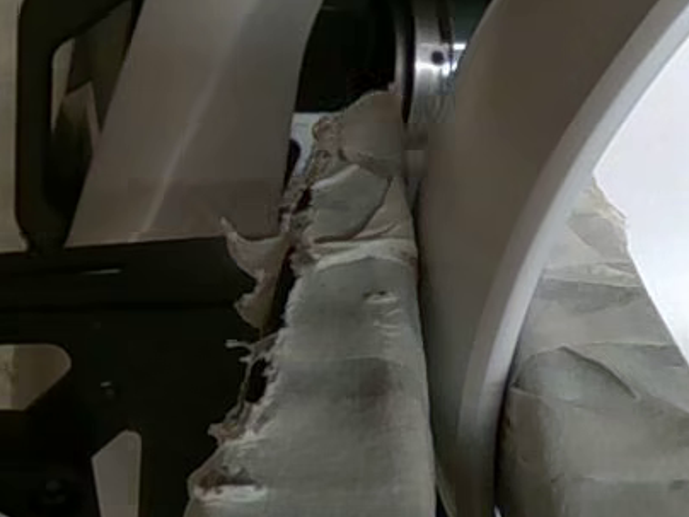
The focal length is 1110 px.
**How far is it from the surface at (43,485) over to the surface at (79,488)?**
0.9 centimetres.

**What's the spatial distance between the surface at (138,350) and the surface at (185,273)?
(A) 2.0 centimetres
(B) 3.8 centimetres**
(A) 2.0 centimetres

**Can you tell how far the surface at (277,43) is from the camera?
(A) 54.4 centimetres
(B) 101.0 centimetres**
(A) 54.4 centimetres

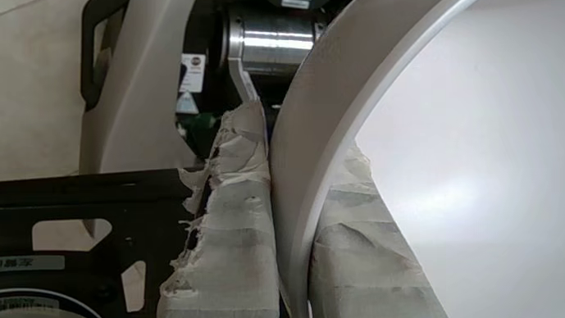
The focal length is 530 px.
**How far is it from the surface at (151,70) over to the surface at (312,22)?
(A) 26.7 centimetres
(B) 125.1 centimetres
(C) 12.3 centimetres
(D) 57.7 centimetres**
(A) 26.7 centimetres

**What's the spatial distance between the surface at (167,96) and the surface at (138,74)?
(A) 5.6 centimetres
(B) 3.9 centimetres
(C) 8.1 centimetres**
(A) 5.6 centimetres

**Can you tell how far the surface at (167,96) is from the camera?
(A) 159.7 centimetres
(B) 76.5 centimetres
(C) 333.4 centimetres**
(B) 76.5 centimetres

